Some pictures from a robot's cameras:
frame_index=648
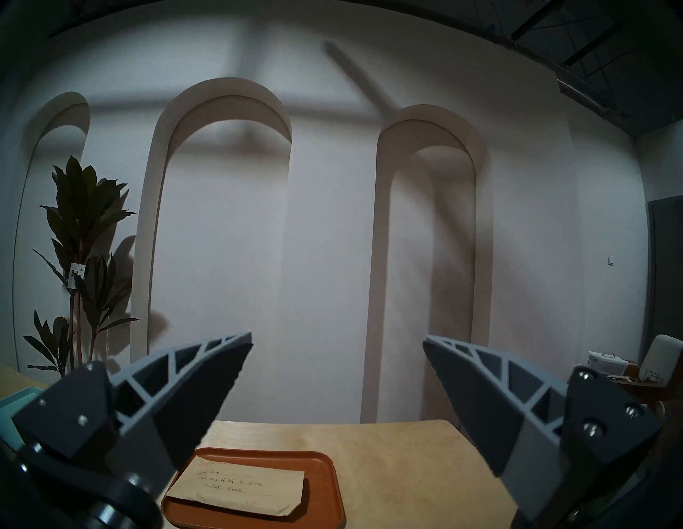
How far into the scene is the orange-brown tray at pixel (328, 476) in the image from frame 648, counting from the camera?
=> about 0.37 m
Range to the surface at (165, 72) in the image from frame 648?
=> about 1.32 m
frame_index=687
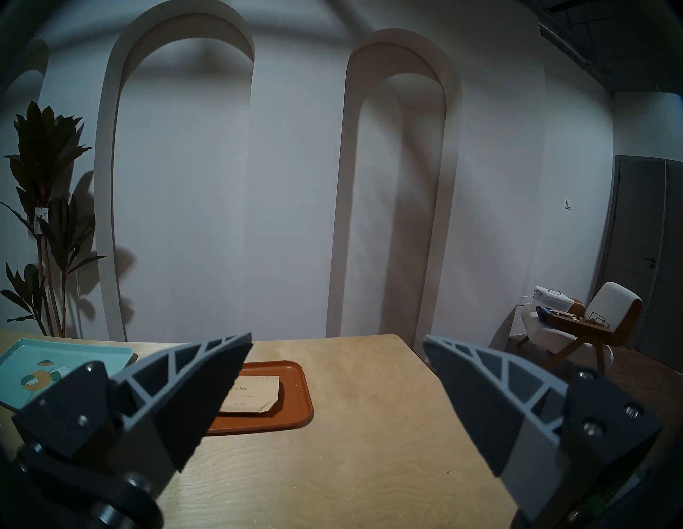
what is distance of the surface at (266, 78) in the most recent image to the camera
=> about 1.25 m
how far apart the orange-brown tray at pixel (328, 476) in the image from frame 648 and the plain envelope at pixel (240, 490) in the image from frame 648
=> about 0.14 m
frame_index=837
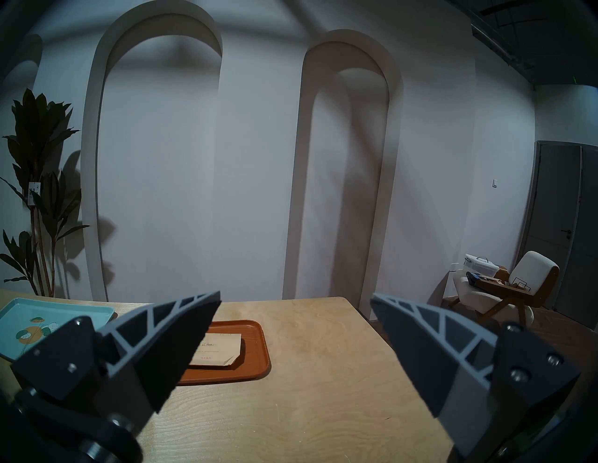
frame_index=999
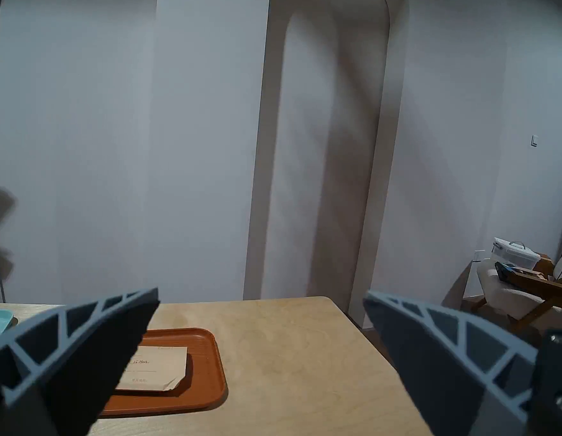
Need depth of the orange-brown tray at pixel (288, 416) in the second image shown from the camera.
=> about 0.40 m
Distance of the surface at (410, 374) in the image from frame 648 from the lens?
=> about 1.68 m
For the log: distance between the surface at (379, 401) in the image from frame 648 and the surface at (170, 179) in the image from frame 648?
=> about 1.93 m
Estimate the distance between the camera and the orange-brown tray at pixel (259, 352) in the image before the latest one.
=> about 0.45 m
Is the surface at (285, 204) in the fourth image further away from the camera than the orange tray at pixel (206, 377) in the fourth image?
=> yep
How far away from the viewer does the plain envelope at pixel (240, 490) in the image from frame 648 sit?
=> about 0.30 m
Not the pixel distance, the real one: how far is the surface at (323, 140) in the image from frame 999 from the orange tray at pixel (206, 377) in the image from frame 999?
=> about 1.56 m
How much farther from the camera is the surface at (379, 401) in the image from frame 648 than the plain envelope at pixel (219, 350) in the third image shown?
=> 1.23 m
